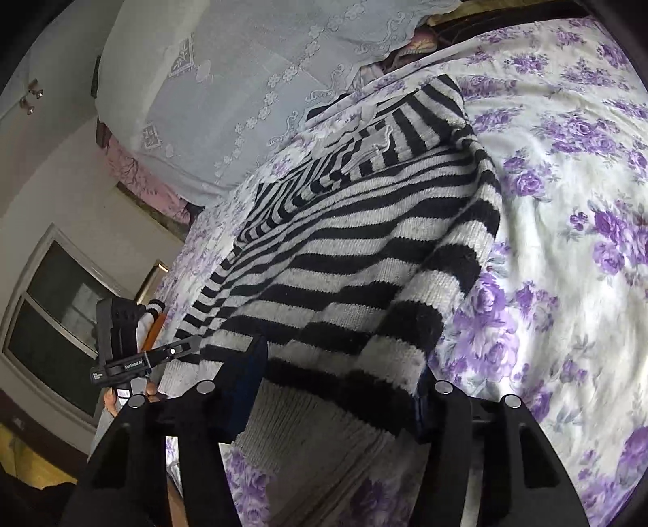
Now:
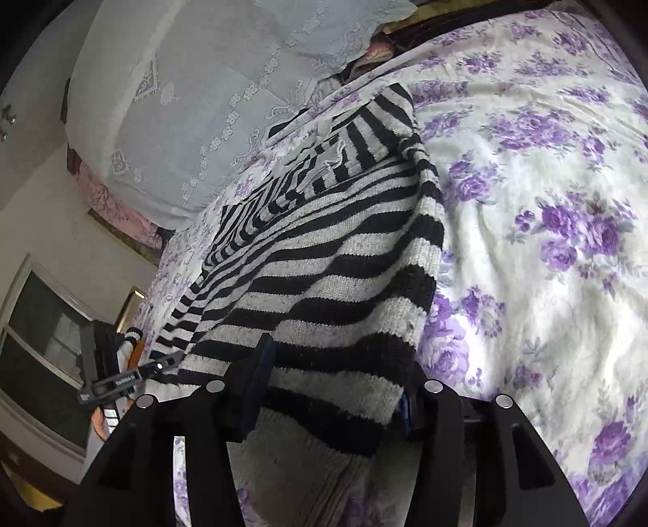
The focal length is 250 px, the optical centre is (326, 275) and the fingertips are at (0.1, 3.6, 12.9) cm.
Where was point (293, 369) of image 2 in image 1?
[341, 350]
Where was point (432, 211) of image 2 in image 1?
[492, 198]
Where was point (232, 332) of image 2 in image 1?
[269, 309]
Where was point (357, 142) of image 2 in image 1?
[405, 129]
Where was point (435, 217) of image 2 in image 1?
[494, 205]
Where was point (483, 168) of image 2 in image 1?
[537, 166]
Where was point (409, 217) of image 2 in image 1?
[466, 204]
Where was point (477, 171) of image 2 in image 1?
[532, 168]
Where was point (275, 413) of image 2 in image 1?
[309, 395]
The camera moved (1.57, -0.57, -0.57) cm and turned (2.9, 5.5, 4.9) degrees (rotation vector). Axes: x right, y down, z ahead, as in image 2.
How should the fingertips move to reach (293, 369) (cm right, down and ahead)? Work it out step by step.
Match in image 1: (341, 350)
Lens distortion: too large to triangulate
Depth ≈ 12.1 cm
Right of the camera ≈ -1.7 cm
Down from the camera ≈ 4.8 cm
Offset = (right, down, depth) - fingertips = (-1.7, 4.8, 12.1) - (0.1, 3.6, 12.9) = (-1.8, 1.2, -0.8) cm
If I closed now, would that point be between the fingertips? yes
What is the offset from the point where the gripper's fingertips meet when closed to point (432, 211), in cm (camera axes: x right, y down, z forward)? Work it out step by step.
Match in image 1: (492, 198)
Lens distortion: too large to triangulate
Depth ≈ 11.2 cm
Right of the camera ≈ 5.2 cm
Down from the camera ≈ -3.2 cm
Offset = (right, down, depth) - fingertips = (5.2, -3.2, 11.2) - (0.1, 3.6, 12.9) = (5.1, -6.8, -1.7) cm
If I closed now, would that point be between the fingertips? no
